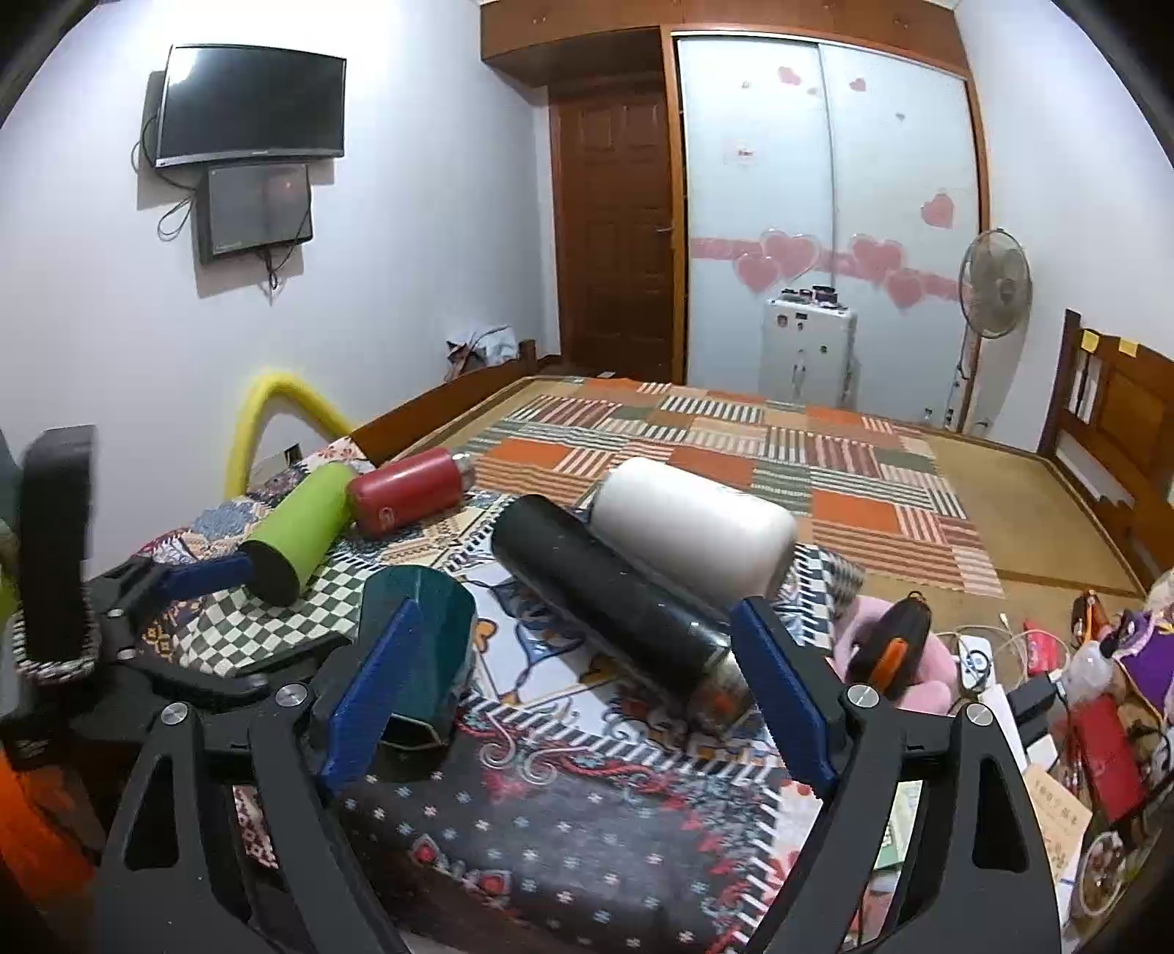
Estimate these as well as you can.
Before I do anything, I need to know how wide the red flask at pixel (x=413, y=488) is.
It measures about 2.3 inches.
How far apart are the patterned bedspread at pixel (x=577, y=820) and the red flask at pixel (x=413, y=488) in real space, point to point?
Best guess: 12.5 inches.
